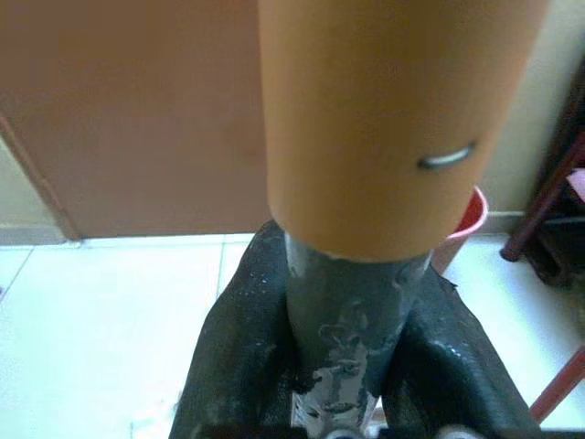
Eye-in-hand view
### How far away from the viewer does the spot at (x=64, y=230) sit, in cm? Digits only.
102.7

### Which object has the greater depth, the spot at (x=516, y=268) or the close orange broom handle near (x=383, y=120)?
spot at (x=516, y=268)

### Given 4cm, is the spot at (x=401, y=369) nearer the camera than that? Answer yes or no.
no

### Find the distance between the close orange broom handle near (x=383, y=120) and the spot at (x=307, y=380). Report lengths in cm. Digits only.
4.7

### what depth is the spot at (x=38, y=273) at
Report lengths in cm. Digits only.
94.6

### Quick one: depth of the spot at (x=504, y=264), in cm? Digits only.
96.4

